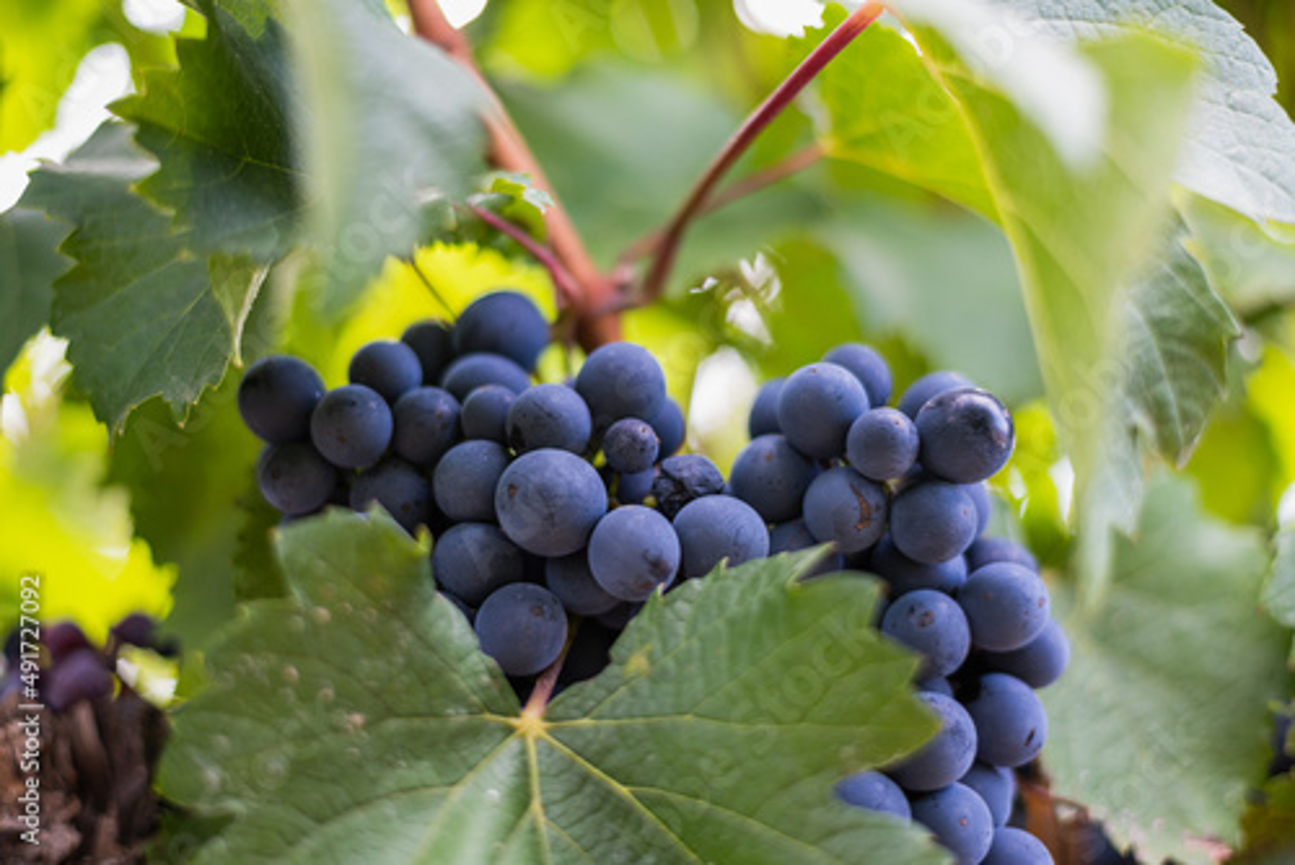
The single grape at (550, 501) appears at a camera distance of 21 cm.
